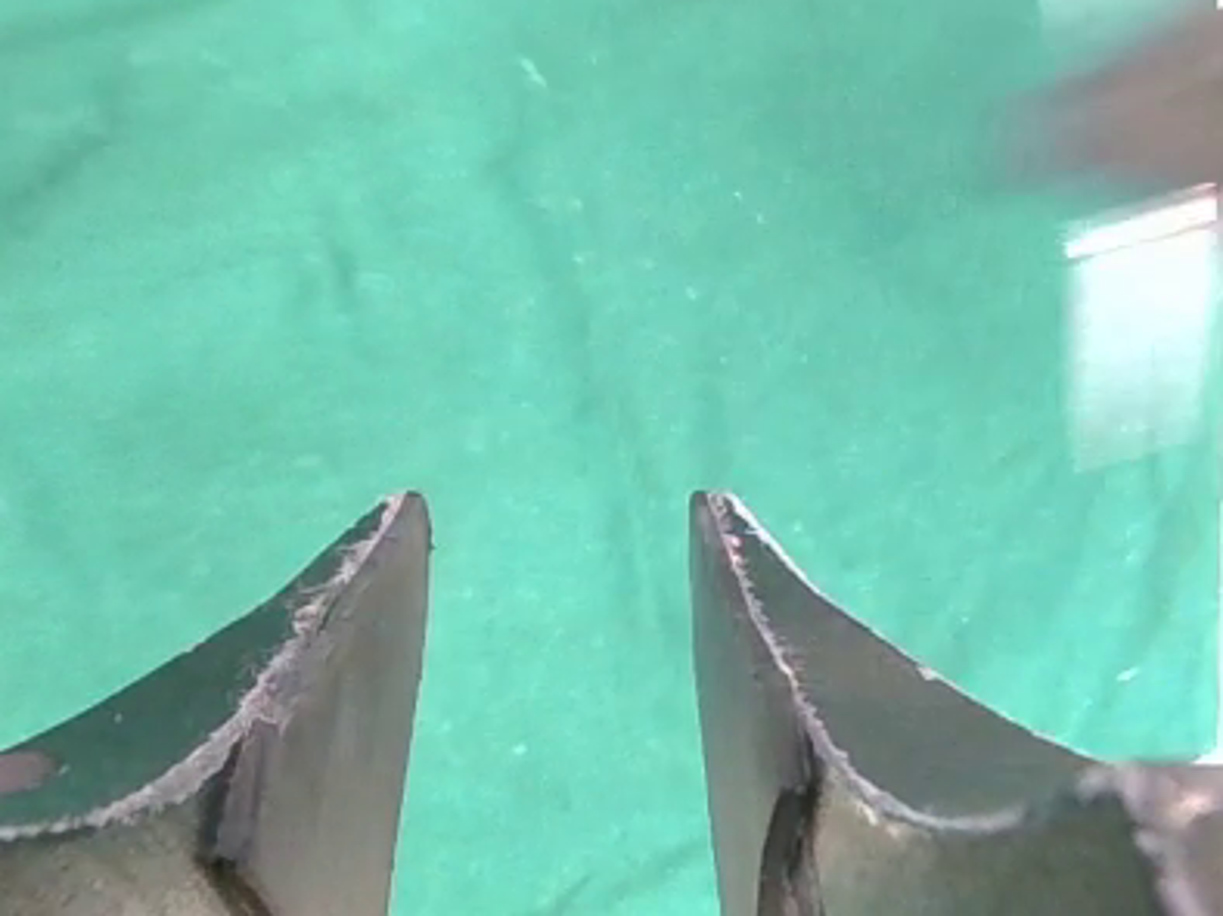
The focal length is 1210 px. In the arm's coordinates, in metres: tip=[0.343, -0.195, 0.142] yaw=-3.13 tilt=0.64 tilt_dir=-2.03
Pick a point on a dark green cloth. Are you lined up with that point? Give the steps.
Dark green cloth: pixel (246, 60)
Going straight down, the gripper lands at: (397, 265)
Offset right in the image ~ -0.027 m
Offset up in the image ~ 0.044 m
Image right, in the arm's axes = (cos(yaw), sin(yaw)) = (cos(-3.13), sin(-3.13)) = (-1.000, -0.012)
Image up, in the arm's axes = (-sin(yaw), cos(yaw)) = (0.012, -1.000)
Move = offset right * image right + offset up * image up = -0.027 * (-1.000, -0.012) + 0.044 * (0.012, -1.000) = (0.028, -0.044) m
Target = tip + move = (0.343, -0.195) + (0.028, -0.044) = (0.371, -0.239) m
Length of the move = sqrt(0.028**2 + (-0.044)**2) = 0.052 m
Lined up (within 0.02 m)? 0.052 >= 0.02, so no
